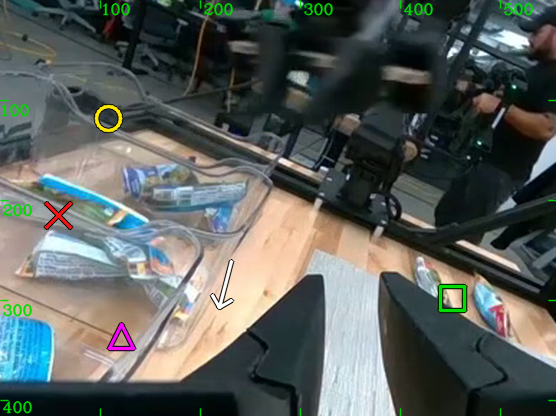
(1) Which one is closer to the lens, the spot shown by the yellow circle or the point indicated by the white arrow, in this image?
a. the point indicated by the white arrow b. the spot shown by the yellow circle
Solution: a
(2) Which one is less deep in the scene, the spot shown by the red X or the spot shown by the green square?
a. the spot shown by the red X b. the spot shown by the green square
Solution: a
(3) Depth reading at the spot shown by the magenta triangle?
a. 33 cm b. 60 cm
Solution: a
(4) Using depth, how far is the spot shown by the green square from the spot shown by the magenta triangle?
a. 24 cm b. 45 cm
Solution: b
